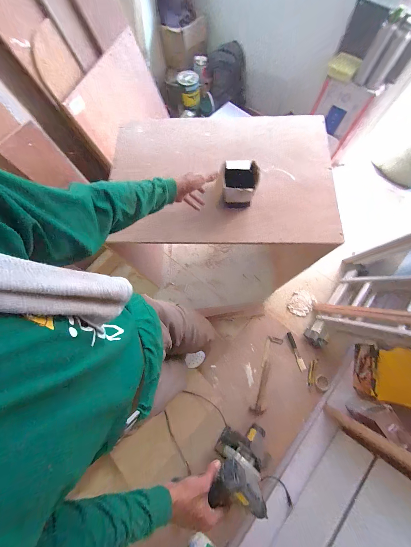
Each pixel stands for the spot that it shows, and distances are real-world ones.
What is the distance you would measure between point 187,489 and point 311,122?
4.116 feet

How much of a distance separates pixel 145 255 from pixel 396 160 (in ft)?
7.02

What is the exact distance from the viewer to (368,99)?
1.30 meters

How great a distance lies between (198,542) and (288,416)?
0.80 m

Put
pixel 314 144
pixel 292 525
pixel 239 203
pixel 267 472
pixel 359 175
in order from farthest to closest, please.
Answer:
pixel 359 175
pixel 267 472
pixel 292 525
pixel 314 144
pixel 239 203

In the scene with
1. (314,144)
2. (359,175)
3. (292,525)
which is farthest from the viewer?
(359,175)

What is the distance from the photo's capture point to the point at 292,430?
1.22 meters

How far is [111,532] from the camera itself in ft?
1.14

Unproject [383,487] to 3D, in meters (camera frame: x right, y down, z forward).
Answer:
(0.703, 0.846, 0.826)

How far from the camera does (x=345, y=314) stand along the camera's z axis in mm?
1250

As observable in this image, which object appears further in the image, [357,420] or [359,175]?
[359,175]

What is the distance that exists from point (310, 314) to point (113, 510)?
140.4 cm

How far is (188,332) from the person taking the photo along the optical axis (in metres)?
0.70

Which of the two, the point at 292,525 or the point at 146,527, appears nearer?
the point at 146,527

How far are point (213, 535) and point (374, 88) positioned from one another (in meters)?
2.71

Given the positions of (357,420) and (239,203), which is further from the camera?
(357,420)

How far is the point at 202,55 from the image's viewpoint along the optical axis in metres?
1.71

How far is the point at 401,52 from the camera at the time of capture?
3.595ft

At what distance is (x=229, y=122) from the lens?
2.988 ft

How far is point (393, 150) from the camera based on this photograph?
5.661ft

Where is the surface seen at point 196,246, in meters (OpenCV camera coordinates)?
(-0.067, -0.210, 1.626)

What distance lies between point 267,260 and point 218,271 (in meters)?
0.36

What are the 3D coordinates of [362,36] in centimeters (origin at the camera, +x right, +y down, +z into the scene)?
(86.6, -130.6, 115.4)
